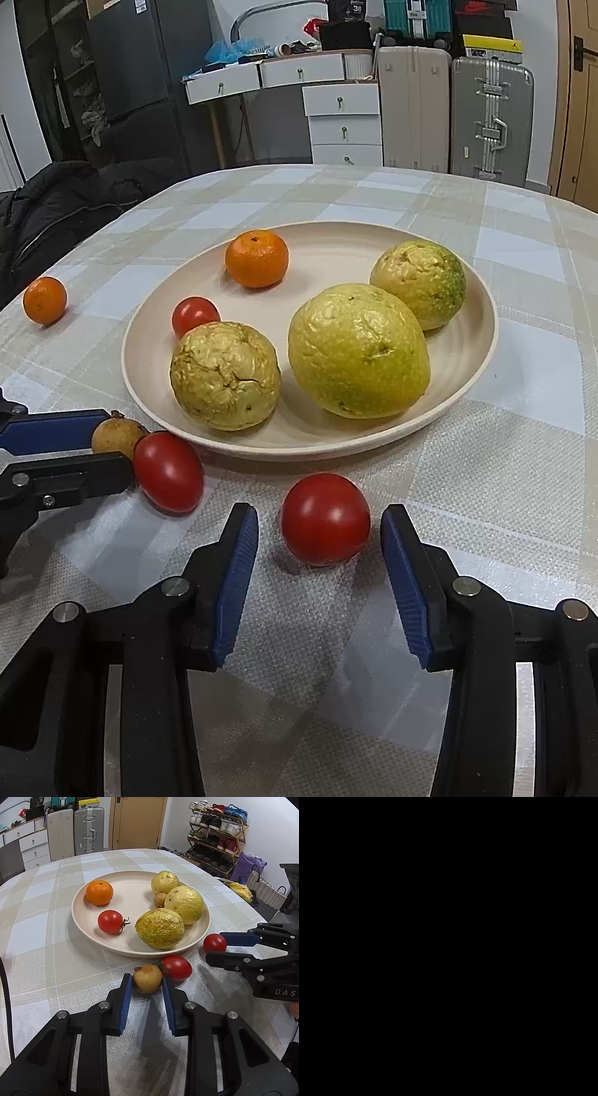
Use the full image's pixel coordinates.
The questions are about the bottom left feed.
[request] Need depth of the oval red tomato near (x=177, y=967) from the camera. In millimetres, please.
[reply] Looks like 127 mm.
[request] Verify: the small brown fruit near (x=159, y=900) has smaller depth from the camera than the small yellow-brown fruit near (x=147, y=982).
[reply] No.
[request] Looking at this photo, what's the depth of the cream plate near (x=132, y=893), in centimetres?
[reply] 24.0 cm from the camera.
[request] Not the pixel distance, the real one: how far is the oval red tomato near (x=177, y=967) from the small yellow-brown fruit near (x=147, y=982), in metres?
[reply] About 0.032 m.
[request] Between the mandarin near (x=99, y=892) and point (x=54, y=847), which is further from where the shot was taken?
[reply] Point (x=54, y=847) sits farther back.
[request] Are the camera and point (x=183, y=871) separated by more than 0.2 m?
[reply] Yes.
